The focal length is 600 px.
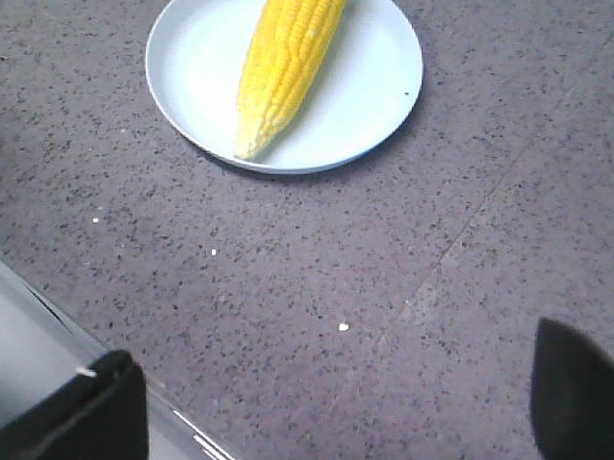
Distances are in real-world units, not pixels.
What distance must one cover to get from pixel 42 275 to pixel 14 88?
14.1 cm

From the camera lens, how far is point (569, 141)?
40.7 centimetres

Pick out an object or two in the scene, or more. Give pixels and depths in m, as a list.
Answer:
- plate (367, 81): 0.420 m

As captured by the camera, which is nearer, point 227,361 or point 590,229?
point 227,361

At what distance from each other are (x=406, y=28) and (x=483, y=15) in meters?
0.079

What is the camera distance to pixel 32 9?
1.450 feet

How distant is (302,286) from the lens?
0.350 metres

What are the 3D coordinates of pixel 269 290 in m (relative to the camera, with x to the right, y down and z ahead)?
(-0.022, 0.035, 0.348)

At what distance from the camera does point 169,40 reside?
0.418 meters

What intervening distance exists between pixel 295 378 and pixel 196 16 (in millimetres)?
265

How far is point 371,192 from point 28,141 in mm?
218

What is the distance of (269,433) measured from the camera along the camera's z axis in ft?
1.022

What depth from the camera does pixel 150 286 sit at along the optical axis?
34.7 cm

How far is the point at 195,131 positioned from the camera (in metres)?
0.389

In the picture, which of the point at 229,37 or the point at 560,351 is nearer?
the point at 560,351

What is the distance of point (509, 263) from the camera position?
0.362 metres

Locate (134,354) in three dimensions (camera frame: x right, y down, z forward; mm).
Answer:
(-92, 66, 329)

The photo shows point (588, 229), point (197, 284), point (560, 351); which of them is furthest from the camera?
point (588, 229)
